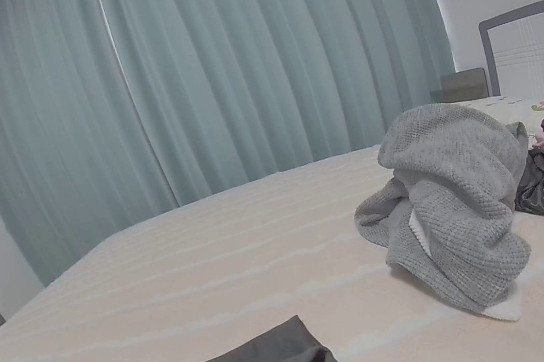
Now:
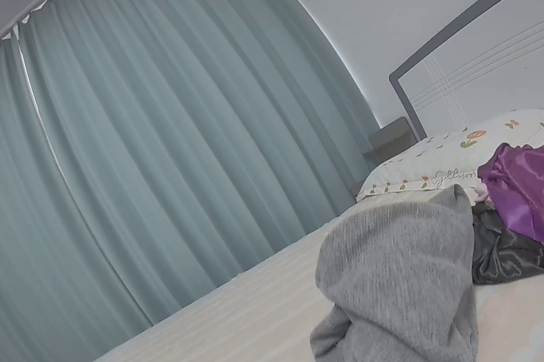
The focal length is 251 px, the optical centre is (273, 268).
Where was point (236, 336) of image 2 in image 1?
[275, 212]
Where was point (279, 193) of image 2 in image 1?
[336, 105]
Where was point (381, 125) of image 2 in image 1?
[457, 69]
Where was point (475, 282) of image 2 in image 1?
[516, 204]
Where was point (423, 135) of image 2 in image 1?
[497, 92]
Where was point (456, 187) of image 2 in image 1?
[520, 126]
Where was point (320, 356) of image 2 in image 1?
[362, 225]
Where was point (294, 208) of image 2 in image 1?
[347, 124]
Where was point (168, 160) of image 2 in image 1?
[227, 48]
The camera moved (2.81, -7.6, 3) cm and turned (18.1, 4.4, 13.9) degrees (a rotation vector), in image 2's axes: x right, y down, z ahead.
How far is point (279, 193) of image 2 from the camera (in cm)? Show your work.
Same point in image 1: (336, 105)
Lens distortion: too large to triangulate
Estimated depth ≈ 130.3 cm
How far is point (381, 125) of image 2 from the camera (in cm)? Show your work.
Same point in image 1: (457, 69)
Lens distortion: too large to triangulate
Estimated depth ≈ 131.3 cm
